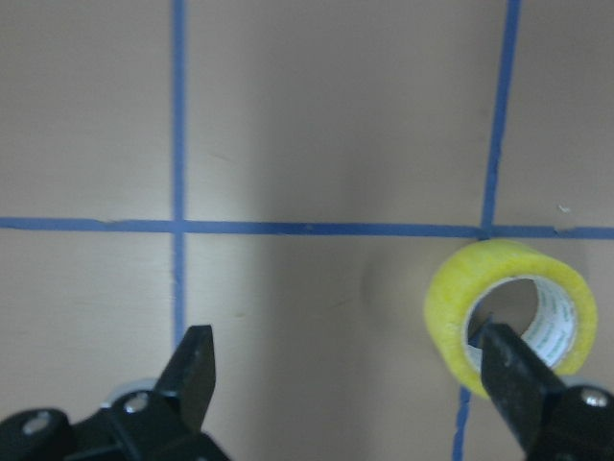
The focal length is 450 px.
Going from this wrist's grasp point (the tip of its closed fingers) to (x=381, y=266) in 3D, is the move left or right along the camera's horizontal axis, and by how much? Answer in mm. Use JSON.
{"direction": "right", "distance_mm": 41}

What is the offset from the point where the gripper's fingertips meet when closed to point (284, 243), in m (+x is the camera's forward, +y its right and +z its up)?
(0.189, -0.035, 0.027)

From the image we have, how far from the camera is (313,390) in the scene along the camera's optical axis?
373 millimetres

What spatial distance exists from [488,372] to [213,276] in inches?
9.88

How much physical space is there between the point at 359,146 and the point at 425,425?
0.794 feet

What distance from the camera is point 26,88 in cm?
32.2

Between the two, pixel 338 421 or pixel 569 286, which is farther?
pixel 338 421

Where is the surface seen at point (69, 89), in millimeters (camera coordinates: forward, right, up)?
(323, -177, 100)

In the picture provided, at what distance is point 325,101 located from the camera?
32.8cm

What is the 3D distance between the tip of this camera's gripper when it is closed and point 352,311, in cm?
20.4

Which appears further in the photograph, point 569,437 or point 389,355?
point 389,355

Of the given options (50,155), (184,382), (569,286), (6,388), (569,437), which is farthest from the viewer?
(6,388)

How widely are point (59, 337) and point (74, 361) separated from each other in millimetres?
23

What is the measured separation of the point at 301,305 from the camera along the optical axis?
14.12 inches

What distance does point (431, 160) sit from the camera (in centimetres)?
33.8

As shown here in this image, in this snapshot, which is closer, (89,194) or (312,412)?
(89,194)

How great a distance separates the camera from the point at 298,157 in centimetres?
33.6

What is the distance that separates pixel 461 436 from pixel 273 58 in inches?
13.56

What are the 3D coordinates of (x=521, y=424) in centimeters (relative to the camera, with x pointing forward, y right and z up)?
(11.7, 5.4, -5.1)

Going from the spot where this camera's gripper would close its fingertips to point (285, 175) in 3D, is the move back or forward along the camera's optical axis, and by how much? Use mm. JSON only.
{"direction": "forward", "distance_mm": 179}

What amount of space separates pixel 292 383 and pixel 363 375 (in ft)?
0.19

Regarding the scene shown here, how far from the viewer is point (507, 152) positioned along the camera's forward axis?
13.31 inches

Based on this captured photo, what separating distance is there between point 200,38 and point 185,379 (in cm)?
27.1

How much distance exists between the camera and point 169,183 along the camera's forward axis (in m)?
0.34

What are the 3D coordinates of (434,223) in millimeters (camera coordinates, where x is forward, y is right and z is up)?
(348, 92, 4)

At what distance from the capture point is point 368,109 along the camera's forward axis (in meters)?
0.33

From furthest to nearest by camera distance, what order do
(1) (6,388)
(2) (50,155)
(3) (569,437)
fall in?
(1) (6,388), (2) (50,155), (3) (569,437)
